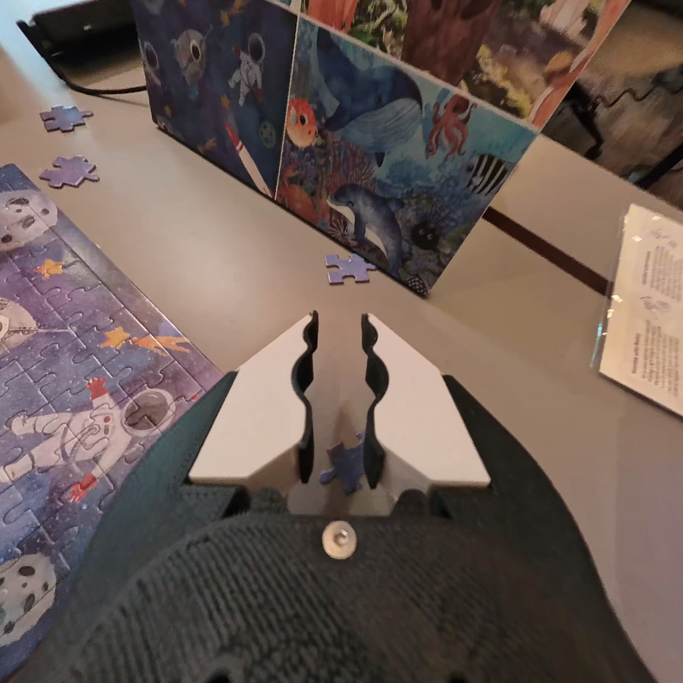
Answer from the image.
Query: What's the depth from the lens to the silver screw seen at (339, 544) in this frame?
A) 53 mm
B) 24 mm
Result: A)
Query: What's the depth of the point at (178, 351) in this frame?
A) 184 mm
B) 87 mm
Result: A)
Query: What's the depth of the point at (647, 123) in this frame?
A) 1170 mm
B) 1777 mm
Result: B)
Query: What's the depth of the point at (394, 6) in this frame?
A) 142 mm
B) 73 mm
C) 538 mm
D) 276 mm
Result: A)
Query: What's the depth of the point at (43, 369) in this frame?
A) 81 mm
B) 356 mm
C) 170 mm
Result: C)
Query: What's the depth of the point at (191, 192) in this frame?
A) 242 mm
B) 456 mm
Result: A)
